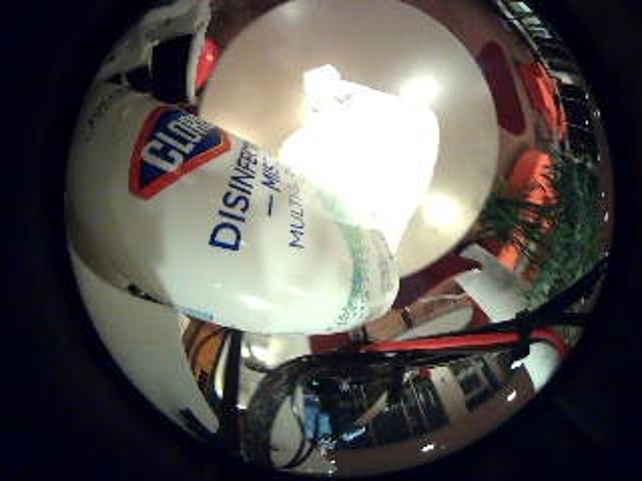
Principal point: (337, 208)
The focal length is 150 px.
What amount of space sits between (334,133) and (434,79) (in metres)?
0.336

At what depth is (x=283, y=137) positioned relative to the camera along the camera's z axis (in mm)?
308

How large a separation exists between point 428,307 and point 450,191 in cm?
260.0

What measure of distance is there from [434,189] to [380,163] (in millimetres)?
193

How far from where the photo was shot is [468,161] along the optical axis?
1.212 ft

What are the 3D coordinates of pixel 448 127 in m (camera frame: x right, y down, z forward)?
(0.295, -0.203, 0.337)

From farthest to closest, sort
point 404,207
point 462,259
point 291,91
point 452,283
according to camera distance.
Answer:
point 452,283, point 462,259, point 404,207, point 291,91

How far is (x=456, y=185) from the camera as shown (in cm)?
38.5

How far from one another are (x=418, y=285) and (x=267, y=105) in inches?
32.18

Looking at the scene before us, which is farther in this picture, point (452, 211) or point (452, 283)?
point (452, 283)

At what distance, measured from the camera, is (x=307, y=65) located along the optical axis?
269mm

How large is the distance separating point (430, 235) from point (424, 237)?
2.2cm

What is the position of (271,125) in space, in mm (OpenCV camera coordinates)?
(-156, -168, 298)

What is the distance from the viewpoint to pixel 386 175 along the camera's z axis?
1.064 feet

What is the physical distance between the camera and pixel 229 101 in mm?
267

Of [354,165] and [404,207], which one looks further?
[404,207]

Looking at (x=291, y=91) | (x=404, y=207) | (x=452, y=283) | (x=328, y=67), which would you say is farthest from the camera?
(x=452, y=283)

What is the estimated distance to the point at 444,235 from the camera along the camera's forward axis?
0.426 meters

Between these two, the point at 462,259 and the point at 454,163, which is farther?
the point at 462,259

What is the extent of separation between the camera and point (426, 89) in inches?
12.05

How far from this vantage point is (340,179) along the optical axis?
1.001 feet

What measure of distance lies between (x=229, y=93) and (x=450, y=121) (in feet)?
1.913

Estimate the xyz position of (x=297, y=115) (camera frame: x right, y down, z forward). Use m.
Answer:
(-0.096, -0.188, 0.299)
